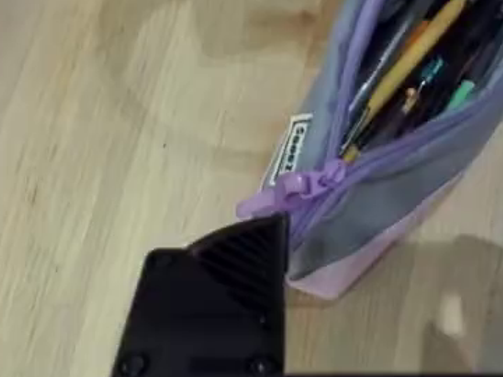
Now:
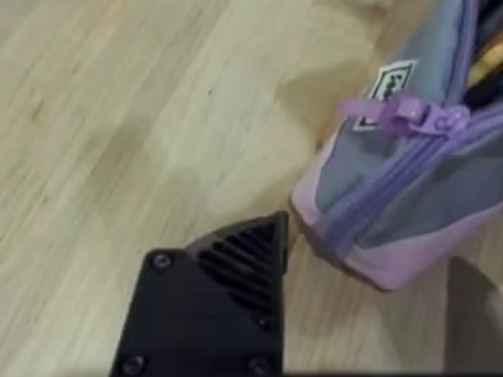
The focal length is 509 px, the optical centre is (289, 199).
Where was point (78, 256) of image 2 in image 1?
[89, 309]
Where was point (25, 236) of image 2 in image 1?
[49, 300]
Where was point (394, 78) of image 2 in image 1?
[298, 132]
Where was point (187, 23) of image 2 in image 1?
[135, 80]
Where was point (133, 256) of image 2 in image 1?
[128, 301]
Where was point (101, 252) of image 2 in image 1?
[105, 302]
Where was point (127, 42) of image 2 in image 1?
[89, 114]
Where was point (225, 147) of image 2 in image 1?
[184, 193]
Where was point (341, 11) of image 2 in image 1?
[271, 29]
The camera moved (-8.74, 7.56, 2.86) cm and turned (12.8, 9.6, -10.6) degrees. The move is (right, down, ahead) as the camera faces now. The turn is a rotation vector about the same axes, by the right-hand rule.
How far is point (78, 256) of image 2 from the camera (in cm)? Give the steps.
Match in image 1: (89, 309)
Lens distortion: small
Without the rotation = (89, 309) rotated by (-12.8, -9.6, 10.6) degrees = (-69, 397)
Disparity in x = -69 − 78 = -147 px
Pixels from centre = -69 − 289 = -358 px
Depth = (focal length × move right − pixels from centre × move ahead) ÷ disparity = (509 × (-8.74) − (-358) × 2.86) ÷ (-147) = (-4448.66 − (-1023.88)) ÷ (-147) = -3424.78 ÷ (-147) = 23.3 cm
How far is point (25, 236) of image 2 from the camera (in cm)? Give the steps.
Match in image 1: (49, 300)
Lens distortion: small
Without the rotation = (49, 300) rotated by (-12.8, -9.6, 10.6) degrees = (-116, 379)
Disparity in y = 379 − 236 = 143 px
Pixels from centre = 379 − 199 = 180 px
Depth = (focal length × move down − pixels from centre × move ahead) ÷ disparity = (509 × 7.56 − 180 × 2.86) ÷ 143 = (3848.04 − 514.8) ÷ 143 = 3333.24 ÷ 143 = 23.3 cm
